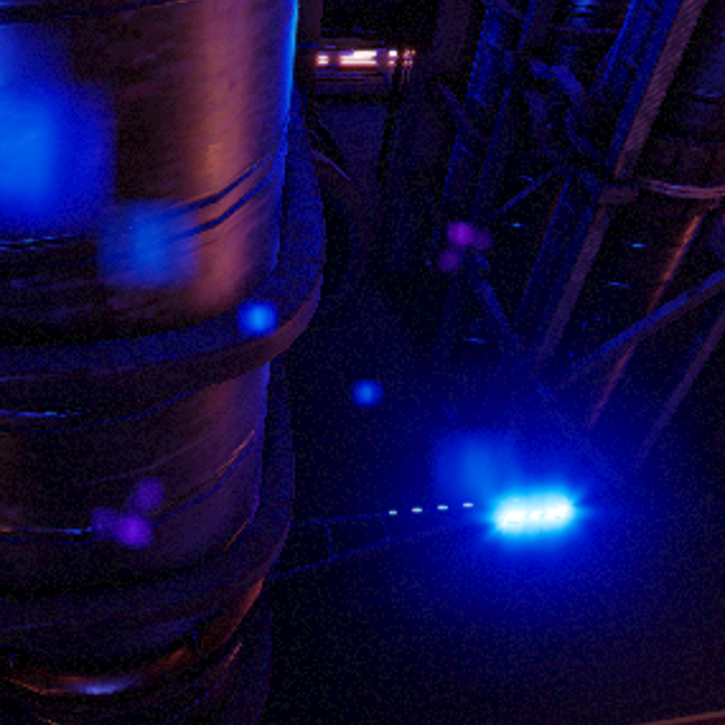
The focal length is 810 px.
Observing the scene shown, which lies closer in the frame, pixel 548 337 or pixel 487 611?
pixel 548 337

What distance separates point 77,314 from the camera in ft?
7.92

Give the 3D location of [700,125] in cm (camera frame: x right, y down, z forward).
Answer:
(284, -200, 705)

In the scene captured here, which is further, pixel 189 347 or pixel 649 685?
pixel 649 685

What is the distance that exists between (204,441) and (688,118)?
5.59m

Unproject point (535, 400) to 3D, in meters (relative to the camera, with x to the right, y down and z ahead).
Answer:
(1.80, 0.41, 8.71)

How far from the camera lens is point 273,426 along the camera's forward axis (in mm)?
4274

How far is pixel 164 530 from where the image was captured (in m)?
3.43

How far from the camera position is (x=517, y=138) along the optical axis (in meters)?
10.0

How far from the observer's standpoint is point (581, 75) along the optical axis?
9384mm

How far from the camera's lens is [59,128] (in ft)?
6.51

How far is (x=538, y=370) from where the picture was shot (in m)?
8.74

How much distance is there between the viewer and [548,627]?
9150 mm

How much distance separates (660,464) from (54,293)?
1034cm

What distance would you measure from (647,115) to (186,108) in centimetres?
542

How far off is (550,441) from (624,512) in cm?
148

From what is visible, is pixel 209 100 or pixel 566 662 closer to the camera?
pixel 209 100

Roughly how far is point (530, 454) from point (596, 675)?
2.67 m

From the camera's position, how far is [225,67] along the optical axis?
7.14 ft

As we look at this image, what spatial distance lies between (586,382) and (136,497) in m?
7.03

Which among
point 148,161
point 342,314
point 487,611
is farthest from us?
point 342,314

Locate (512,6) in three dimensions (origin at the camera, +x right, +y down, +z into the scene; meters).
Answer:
(1.65, -3.97, 9.18)

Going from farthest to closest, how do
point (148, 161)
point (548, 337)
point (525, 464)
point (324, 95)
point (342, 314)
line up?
point (324, 95), point (342, 314), point (525, 464), point (548, 337), point (148, 161)
